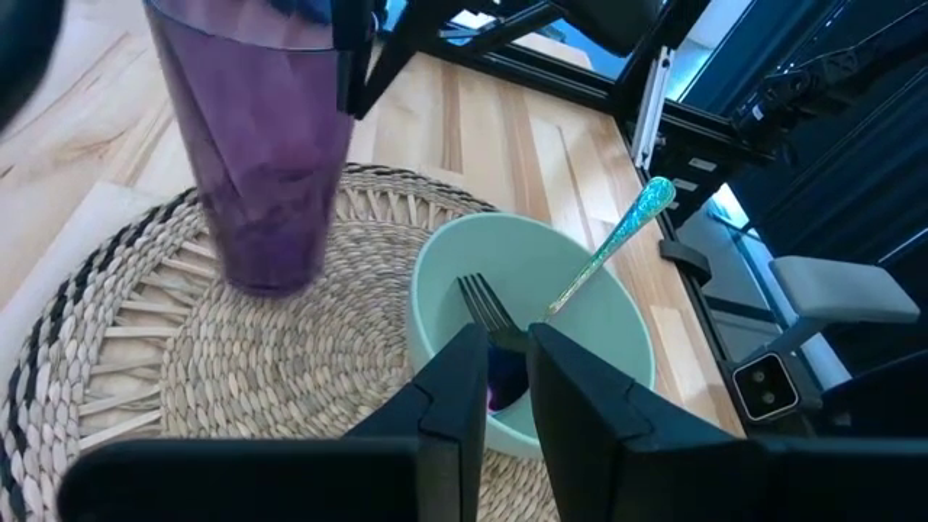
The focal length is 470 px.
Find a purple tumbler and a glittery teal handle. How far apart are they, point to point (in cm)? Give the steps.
Purple tumbler: at (250, 57), depth ≈ 16.9 cm
Glittery teal handle: at (659, 193), depth ≈ 31.9 cm
Offset in the image plane ≈ 21.2 cm
Depth offset = 31.9 - 16.9 = 15.0 cm
Distance = sqrt(offset in the image plane^2 + depth offset^2) = sqrt(21.2^2 + 15.0^2) = 26.0 cm
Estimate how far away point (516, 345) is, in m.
0.291
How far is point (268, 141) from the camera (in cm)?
19.8
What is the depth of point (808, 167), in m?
2.323
